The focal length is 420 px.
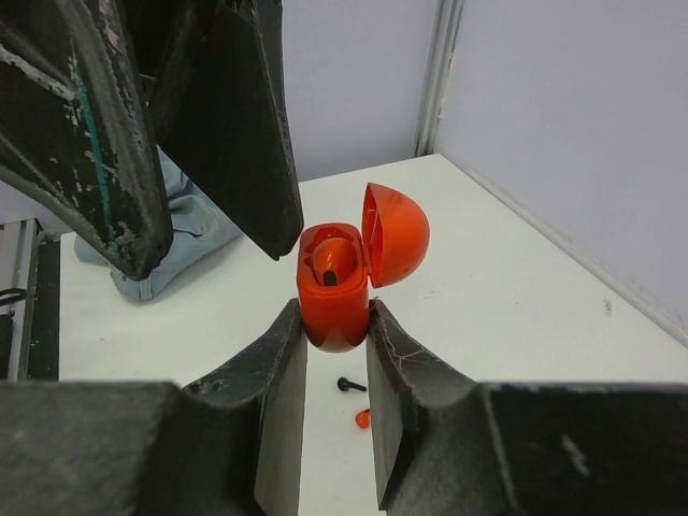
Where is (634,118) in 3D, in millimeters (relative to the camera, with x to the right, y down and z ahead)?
(360, -174, 513)

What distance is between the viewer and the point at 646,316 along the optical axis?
555mm

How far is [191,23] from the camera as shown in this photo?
0.394 ft

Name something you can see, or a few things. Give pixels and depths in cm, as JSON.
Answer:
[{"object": "worktop", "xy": [516, 312], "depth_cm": 55.4}, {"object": "charging case", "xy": [335, 297], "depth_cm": 11.2}, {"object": "cloth", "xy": [188, 231], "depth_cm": 57.8}]

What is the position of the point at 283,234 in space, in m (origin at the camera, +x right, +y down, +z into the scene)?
(-0.018, -0.007, 0.123)

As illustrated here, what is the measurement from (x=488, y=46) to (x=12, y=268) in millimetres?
797

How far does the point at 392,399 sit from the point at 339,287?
0.04 m

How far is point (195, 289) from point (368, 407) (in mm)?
279

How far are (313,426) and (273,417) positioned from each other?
38.5cm

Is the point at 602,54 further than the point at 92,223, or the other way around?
the point at 602,54

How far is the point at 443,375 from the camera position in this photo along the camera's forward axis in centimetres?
8.2

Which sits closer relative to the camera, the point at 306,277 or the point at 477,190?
the point at 306,277

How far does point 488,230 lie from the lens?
68.3cm

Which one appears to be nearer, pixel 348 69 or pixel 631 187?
pixel 631 187

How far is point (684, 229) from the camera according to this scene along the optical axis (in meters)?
0.50

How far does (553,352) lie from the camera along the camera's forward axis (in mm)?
507

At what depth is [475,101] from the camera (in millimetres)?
752

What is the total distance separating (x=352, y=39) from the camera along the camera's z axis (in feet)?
2.28
